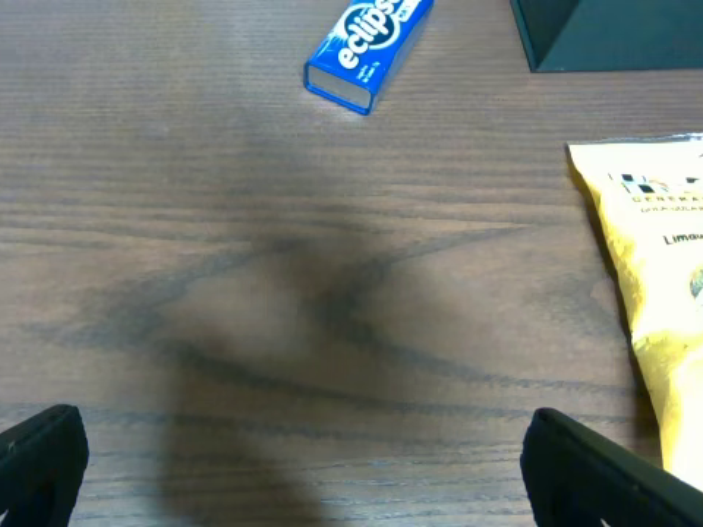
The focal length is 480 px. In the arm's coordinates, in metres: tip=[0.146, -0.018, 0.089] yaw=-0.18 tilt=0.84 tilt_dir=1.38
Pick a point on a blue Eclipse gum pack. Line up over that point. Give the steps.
Blue Eclipse gum pack: at (350, 68)
Where the gripper would land: (293, 444)
Gap right in the picture ~ 0.025 m
Gap up in the picture ~ 0.172 m
Picture right, in the arm's axes = (cos(yaw), sin(yaw)) = (cos(-0.18), sin(-0.18)) = (0.984, -0.179)
Picture up, in the arm's axes = (-sin(yaw), cos(yaw)) = (0.179, 0.984)
Move = gap right * picture right + gap up * picture up = 0.025 * (0.984, -0.179) + 0.172 * (0.179, 0.984) = (0.055, 0.165) m
New position = tip + move = (0.146, -0.018) + (0.055, 0.165) = (0.201, 0.147) m
Distance to move = sqrt(0.055**2 + 0.165**2) = 0.174 m
Lined up before moving (within 0.02 m)? 0.174 >= 0.02, so no
